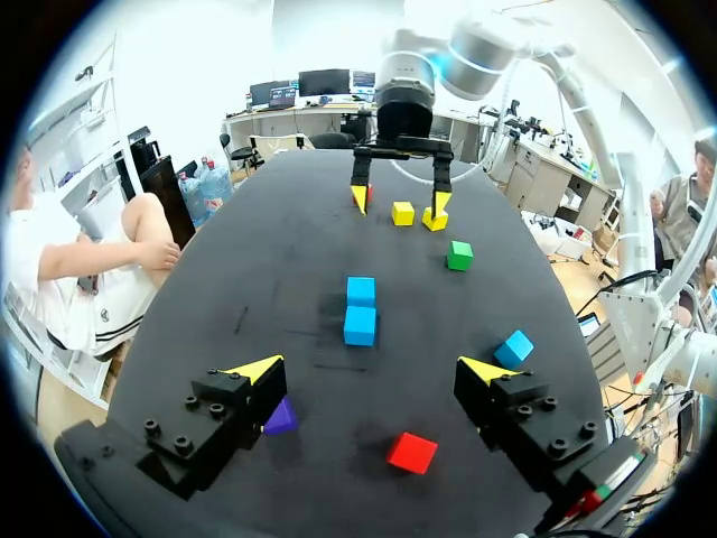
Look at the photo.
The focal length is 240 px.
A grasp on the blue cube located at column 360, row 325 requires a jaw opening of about 1.2 inches.
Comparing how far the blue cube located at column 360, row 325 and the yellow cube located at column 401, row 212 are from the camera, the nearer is the blue cube.
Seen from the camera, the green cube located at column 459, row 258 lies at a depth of 12.5 inches.
